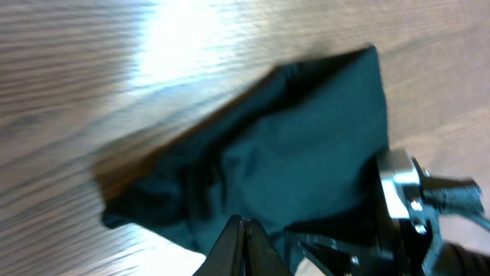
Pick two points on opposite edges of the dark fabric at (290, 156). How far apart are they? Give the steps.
True size ≈ 22.7 cm
Opposite edges: (174, 241), (382, 90)
Size in pixels = √((382 - 174)² + (241 - 90)²) = 257 px
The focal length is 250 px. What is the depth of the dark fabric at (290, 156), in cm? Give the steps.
Distance from the camera = focal length · true size / size in pixels = 250 · 22.7 / 257 = 22.1 cm
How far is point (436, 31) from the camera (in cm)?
26.8
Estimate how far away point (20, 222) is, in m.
0.162
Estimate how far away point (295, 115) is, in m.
0.207
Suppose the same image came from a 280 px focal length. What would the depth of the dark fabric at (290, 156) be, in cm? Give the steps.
Distance from the camera = focal length · true size / size in pixels = 280 · 22.7 / 257 = 24.7 cm
